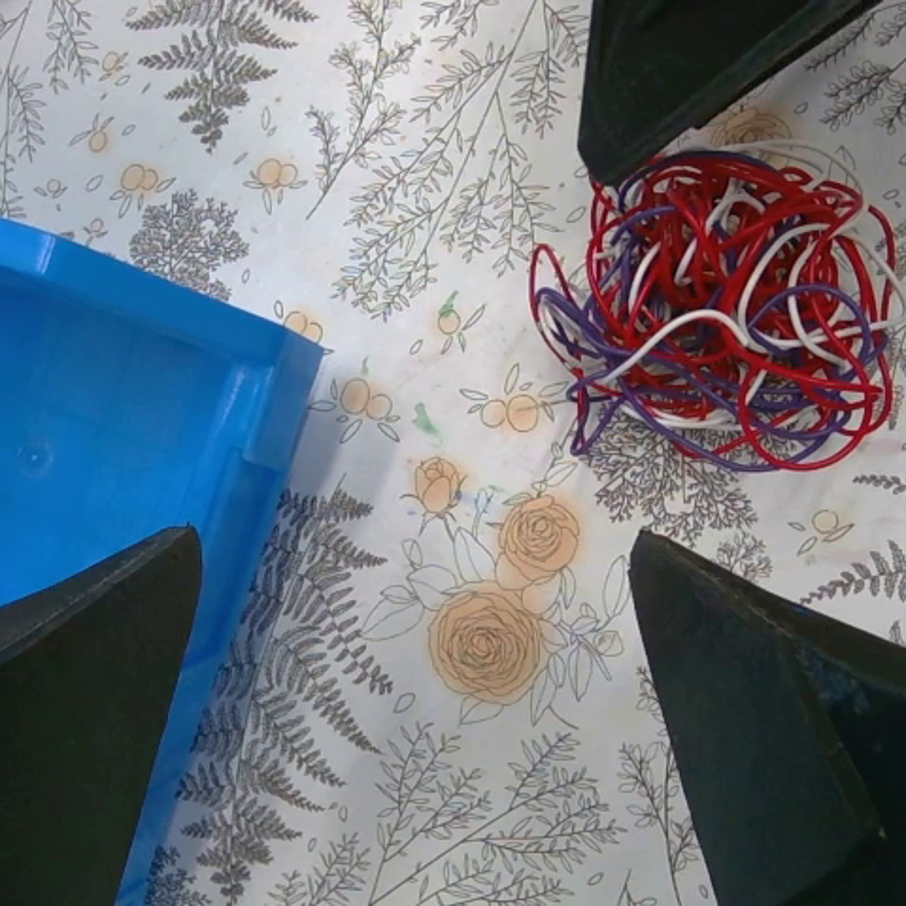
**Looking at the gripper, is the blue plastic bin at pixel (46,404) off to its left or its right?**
left

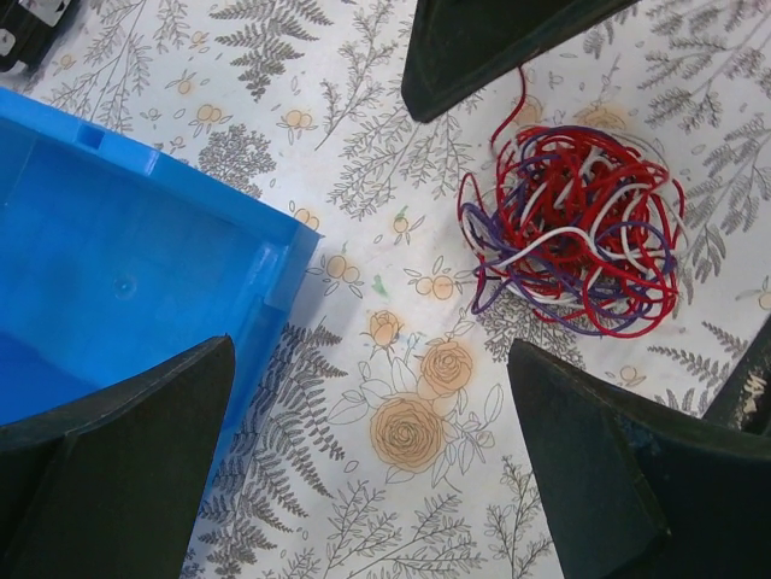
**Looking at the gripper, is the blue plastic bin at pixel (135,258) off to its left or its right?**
left

